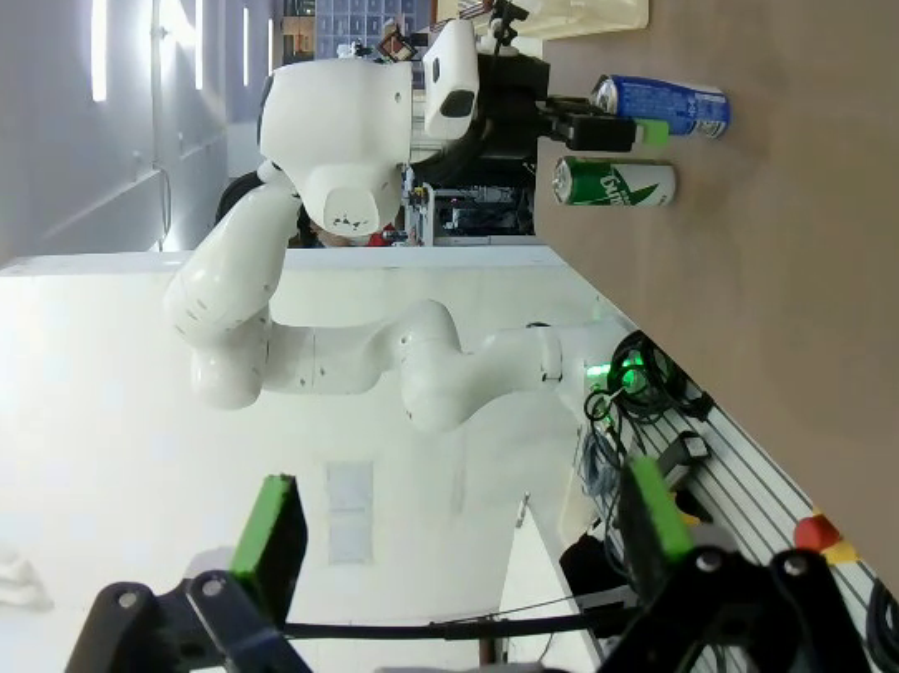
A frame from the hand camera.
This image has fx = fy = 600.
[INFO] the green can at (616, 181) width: 5 cm
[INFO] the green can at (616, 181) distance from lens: 58 cm
